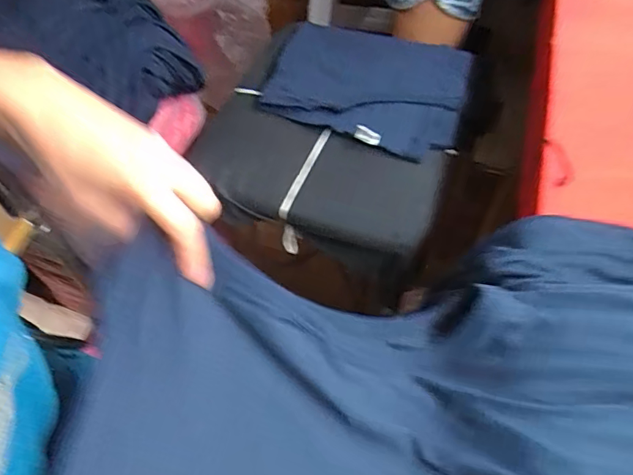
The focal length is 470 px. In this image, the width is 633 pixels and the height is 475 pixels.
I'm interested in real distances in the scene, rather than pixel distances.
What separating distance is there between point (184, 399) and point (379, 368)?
0.152m

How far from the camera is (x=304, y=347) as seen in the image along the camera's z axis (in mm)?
327

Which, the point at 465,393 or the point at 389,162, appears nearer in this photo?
the point at 465,393

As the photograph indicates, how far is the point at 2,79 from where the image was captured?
27.7 centimetres

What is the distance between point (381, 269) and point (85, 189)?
1.713ft

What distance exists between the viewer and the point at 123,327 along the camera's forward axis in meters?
0.274

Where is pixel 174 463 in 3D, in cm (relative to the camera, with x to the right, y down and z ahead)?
(-8.6, 13.8, 26.8)

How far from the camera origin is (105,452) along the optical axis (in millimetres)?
253

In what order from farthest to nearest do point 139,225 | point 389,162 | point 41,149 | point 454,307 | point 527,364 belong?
point 389,162 → point 454,307 → point 527,364 → point 139,225 → point 41,149

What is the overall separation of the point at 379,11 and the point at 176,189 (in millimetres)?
1661

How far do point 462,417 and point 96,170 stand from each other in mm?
293

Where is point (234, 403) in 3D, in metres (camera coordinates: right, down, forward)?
(-0.053, 0.108, 0.291)

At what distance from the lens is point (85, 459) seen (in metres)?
0.246

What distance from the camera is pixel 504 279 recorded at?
15.73 inches

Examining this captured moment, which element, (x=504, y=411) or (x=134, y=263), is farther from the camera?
(x=504, y=411)

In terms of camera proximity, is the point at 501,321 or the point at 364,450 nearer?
the point at 364,450

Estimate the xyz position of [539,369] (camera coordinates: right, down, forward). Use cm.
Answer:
(15.9, 9.6, 33.3)

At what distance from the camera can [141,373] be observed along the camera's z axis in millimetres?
273

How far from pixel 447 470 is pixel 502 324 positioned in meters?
0.115

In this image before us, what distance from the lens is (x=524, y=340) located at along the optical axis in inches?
13.58

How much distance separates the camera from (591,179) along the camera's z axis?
0.507 meters

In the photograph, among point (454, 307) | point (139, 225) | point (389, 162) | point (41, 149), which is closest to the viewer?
point (41, 149)

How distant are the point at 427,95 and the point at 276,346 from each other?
0.646 m
